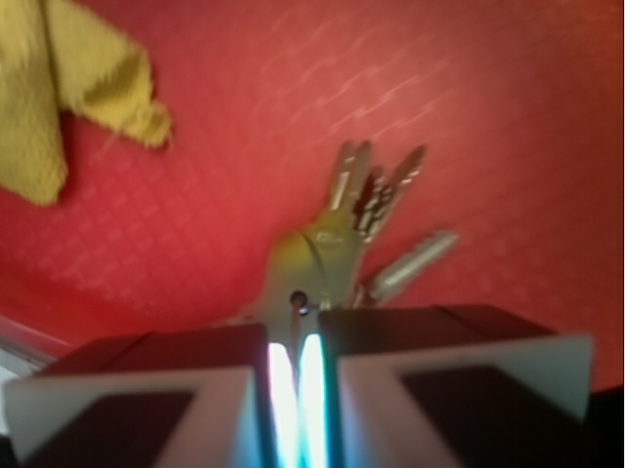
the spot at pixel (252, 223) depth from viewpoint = 3.8 inches
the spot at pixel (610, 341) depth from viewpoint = 3.6 inches
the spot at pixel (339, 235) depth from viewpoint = 3.5 inches
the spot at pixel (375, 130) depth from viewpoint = 3.5 inches
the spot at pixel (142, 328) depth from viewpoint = 4.1 inches
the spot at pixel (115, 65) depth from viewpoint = 3.3 inches
